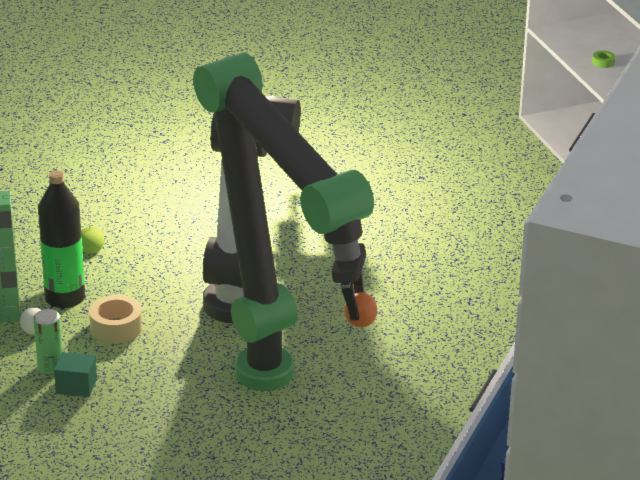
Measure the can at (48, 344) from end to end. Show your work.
True size ≈ 13.9 cm
Edges: (45, 309), (51, 374)
Apparent size = √((51 − 45)² + (374 − 309)²) = 65 px
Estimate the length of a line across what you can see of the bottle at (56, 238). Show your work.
True size ≈ 8.8 cm
Edges: (40, 240), (81, 237)
Apparent size = √((81 − 40)² + (240 − 237)²) = 41 px
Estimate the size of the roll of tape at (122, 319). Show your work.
True size ≈ 10.6 cm
Edges: (90, 319), (141, 319)
Apparent size = 141 − 90 = 51 px
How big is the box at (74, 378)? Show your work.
True size ≈ 8.5 cm
Edges: (73, 395), (77, 353)
Apparent size = √((77 − 73)² + (395 − 353)²) = 42 px
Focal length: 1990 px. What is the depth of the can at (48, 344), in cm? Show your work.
Depth = focal length × true size ÷ apparent size = 1990 × 13.9 ÷ 65 = 425.6 cm
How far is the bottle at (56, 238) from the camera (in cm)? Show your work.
Depth = focal length × true size ÷ apparent size = 1990 × 8.8 ÷ 41 = 427.1 cm
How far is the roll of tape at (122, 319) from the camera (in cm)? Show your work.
Depth = focal length × true size ÷ apparent size = 1990 × 10.6 ÷ 51 = 413.6 cm
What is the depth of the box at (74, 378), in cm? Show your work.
Depth = focal length × true size ÷ apparent size = 1990 × 8.5 ÷ 42 = 402.7 cm
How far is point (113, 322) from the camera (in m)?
4.17
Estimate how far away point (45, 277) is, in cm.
427.1
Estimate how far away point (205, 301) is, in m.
4.26
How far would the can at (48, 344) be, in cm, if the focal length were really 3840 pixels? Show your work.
Depth = focal length × true size ÷ apparent size = 3840 × 13.9 ÷ 65 = 821.2 cm
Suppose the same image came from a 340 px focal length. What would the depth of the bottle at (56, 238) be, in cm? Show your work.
Depth = focal length × true size ÷ apparent size = 340 × 8.8 ÷ 41 = 73.0 cm
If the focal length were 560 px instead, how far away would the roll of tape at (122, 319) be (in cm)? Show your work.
Depth = focal length × true size ÷ apparent size = 560 × 10.6 ÷ 51 = 116.4 cm
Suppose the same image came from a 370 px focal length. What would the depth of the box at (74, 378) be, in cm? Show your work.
Depth = focal length × true size ÷ apparent size = 370 × 8.5 ÷ 42 = 74.9 cm
